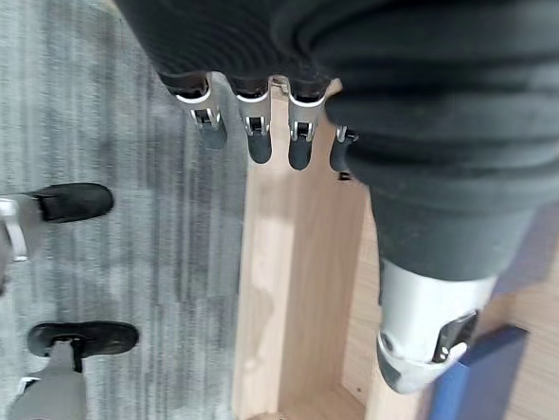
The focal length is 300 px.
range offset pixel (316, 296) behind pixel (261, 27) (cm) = 68.8
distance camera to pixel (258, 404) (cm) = 71.3
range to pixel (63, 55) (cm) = 51.2
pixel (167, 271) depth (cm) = 63.7
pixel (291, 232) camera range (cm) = 69.7
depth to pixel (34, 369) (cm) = 53.9
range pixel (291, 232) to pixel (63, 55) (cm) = 52.9
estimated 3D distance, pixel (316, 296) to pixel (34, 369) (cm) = 60.7
